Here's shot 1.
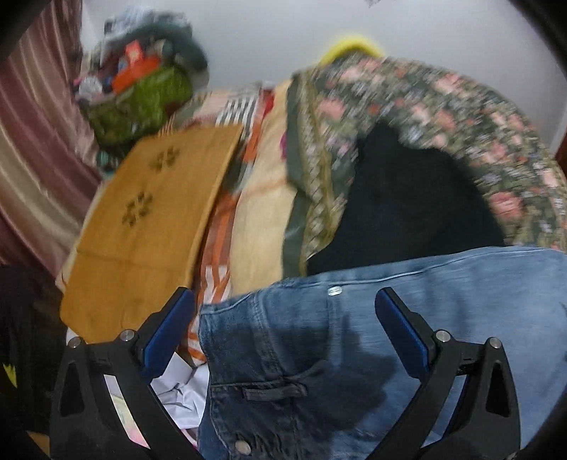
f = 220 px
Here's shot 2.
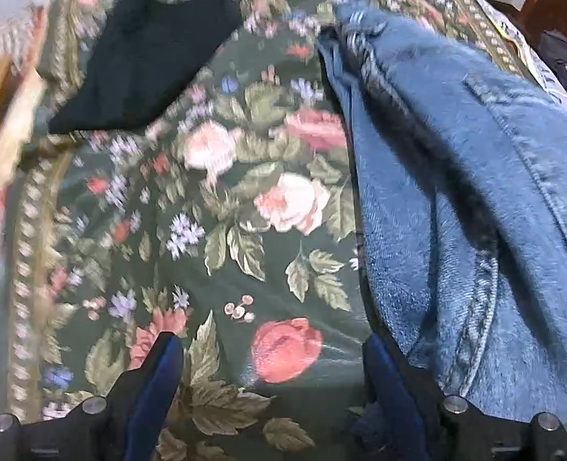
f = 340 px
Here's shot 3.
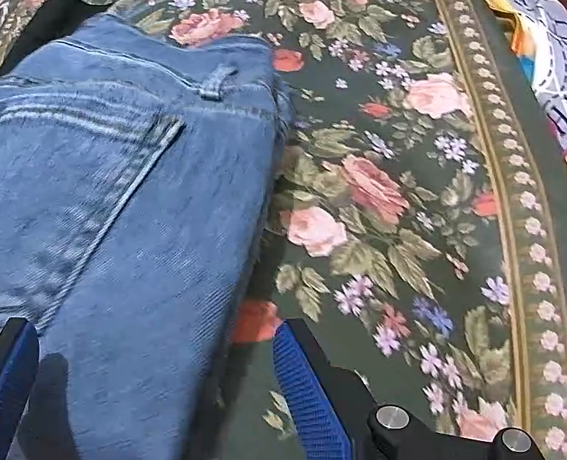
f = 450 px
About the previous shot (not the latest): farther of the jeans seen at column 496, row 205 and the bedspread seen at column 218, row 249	bedspread
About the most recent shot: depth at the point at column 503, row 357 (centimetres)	21.8
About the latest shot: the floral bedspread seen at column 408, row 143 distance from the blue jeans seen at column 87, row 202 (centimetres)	25.3
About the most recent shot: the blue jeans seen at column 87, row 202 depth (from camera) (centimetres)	15.7
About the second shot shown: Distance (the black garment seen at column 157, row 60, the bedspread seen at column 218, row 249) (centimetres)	32.8
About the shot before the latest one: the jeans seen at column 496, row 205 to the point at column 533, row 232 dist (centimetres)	1.9
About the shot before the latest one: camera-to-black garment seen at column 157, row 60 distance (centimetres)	36.5
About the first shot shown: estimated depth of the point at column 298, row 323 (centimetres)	16.7
